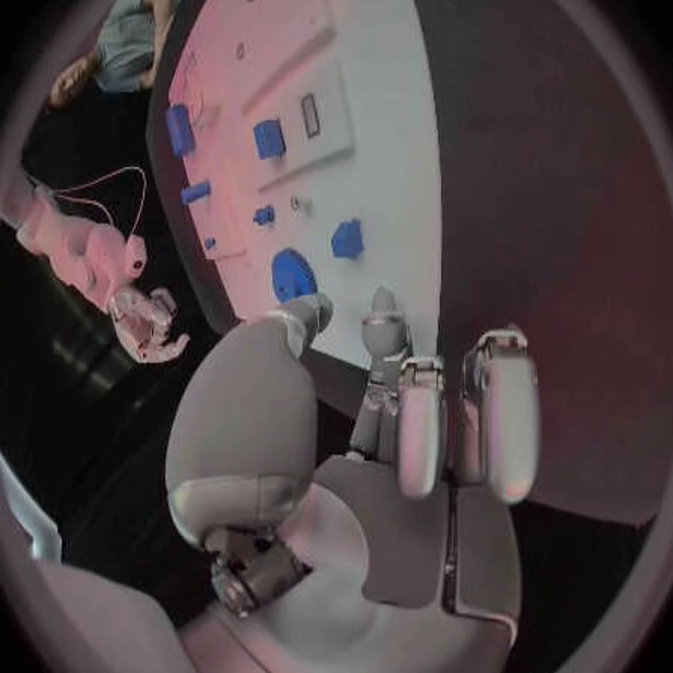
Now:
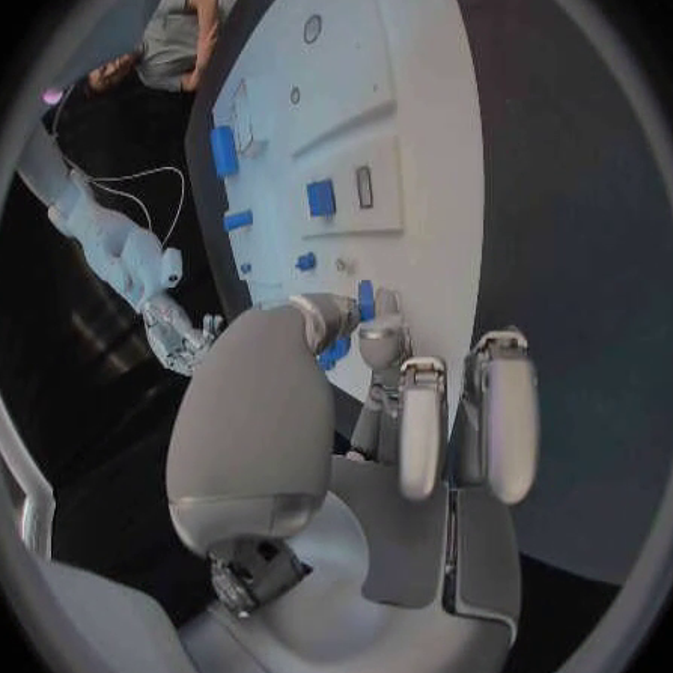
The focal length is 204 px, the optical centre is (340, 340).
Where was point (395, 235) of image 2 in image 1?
[346, 156]
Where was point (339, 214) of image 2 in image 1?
[289, 151]
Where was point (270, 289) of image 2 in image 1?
[235, 259]
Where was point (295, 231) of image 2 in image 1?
[251, 185]
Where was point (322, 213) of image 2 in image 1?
[272, 154]
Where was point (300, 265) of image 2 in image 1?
[258, 219]
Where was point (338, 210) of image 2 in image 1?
[287, 146]
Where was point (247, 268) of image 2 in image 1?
[211, 243]
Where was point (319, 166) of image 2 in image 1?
[267, 108]
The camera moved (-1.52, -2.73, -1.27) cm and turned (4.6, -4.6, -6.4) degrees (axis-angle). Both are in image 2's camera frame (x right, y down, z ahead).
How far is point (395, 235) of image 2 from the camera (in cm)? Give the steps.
In image 1: (346, 156)
Lens distortion: too large to triangulate
Depth by eye ≈ 13.5 cm
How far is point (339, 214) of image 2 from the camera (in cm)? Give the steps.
In image 1: (289, 151)
Lens distortion: too large to triangulate
Depth by eye ≈ 15.3 cm
